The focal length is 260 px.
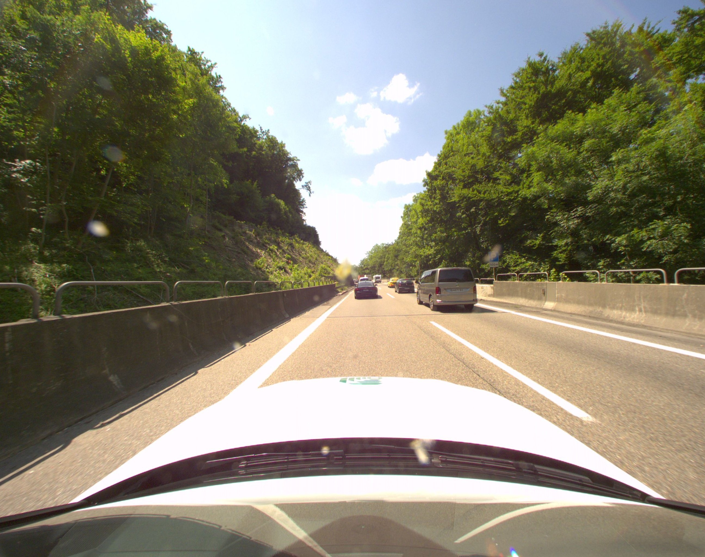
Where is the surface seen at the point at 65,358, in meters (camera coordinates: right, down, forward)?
(-3.27, 0.90, 2.95)

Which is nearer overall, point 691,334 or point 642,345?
point 642,345

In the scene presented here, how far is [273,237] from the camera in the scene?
49.1 meters

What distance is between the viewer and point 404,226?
51.7m

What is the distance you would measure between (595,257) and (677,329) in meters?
13.6

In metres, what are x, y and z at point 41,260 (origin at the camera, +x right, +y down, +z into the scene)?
(-18.90, -0.94, 15.77)

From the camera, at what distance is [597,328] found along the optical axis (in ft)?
24.1

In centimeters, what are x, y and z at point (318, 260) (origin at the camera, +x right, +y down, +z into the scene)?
(-879, -364, 5893)

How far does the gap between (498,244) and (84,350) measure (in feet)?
85.5

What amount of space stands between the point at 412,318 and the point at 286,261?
34.1 meters

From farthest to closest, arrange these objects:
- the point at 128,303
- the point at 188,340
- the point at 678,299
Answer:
the point at 128,303
the point at 678,299
the point at 188,340

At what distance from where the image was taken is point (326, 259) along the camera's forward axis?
221 ft

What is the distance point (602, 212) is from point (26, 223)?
35017 mm

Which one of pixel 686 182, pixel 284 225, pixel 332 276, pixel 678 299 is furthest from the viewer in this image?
pixel 284 225

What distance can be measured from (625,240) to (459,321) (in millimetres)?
8854

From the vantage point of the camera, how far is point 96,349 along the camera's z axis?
3.35 m

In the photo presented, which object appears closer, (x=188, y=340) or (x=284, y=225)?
(x=188, y=340)

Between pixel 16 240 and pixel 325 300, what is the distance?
20.2 metres

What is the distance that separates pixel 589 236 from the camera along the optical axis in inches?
535

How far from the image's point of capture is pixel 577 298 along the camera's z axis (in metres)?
9.64

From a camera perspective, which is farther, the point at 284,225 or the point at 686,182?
the point at 284,225

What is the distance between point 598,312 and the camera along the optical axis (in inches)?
341

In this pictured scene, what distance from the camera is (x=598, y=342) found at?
19.4 ft
